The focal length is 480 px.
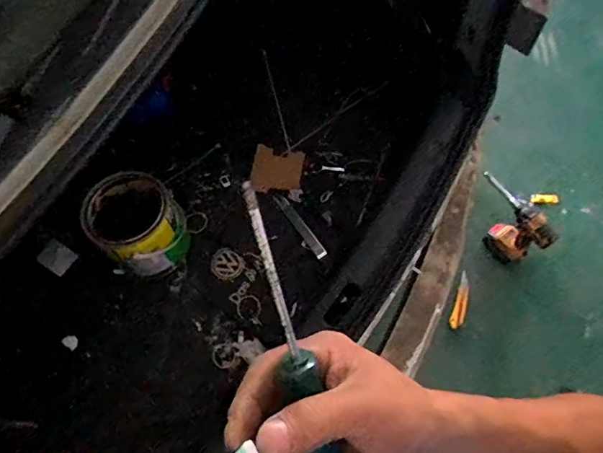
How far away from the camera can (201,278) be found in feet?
3.187

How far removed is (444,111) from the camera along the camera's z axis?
0.916 m

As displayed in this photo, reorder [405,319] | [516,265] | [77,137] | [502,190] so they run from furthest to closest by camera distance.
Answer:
[516,265], [502,190], [405,319], [77,137]

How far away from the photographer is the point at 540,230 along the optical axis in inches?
50.01

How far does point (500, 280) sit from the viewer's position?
58.72 inches

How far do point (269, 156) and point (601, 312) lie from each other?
1189mm

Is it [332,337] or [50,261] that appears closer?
[332,337]

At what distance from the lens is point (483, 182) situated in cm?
129.8

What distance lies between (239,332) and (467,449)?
0.672 metres

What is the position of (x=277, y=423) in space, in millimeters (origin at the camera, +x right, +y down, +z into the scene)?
(-12, 98, 241)

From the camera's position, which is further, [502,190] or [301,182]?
[502,190]

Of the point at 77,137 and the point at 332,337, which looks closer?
the point at 332,337

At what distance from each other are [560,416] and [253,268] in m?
0.719

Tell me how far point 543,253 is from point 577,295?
24.1 cm

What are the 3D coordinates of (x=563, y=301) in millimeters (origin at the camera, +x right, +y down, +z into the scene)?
(827, 237, 1521)

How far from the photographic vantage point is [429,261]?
3.246ft

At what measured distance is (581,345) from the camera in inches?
62.43

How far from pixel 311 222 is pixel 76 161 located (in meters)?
0.644

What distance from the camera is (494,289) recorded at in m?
1.523

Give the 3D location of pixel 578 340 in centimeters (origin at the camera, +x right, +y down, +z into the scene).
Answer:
(90.6, 37.4, 158.0)

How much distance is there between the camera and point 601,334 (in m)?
1.552

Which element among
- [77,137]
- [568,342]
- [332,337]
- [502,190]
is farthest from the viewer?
[568,342]
